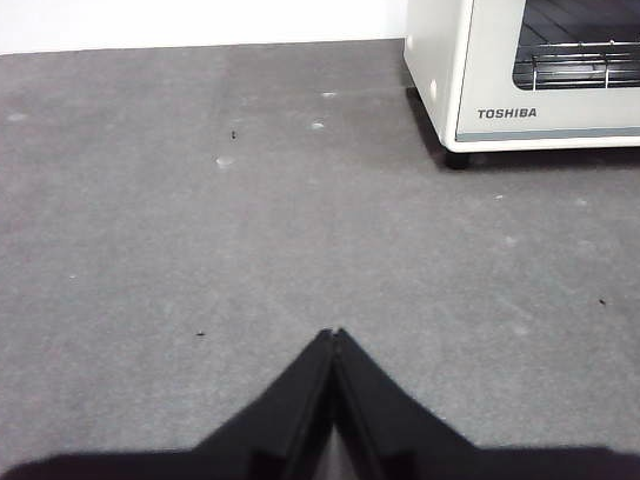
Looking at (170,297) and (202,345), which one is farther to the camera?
(170,297)

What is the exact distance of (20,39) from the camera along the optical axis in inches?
25.91

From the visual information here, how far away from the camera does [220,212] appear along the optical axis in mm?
372

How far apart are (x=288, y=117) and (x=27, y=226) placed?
9.44 inches

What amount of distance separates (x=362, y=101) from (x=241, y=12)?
0.241 m

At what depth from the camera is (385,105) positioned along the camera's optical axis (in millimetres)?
519

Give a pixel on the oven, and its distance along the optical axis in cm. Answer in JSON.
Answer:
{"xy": [488, 52], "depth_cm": 34.4}

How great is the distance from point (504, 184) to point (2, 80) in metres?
0.532

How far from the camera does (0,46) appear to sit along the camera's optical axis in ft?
2.167

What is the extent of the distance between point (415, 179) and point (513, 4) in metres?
0.134

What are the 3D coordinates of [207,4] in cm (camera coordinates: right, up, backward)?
(-13.6, 28.6, -65.2)

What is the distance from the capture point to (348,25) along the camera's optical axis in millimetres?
679

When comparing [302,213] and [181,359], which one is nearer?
[181,359]

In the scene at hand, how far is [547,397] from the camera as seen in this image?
0.796ft

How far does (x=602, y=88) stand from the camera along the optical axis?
362mm

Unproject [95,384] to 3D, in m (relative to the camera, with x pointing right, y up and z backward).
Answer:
(-0.105, -0.068, -0.255)

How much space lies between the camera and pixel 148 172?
0.419 meters
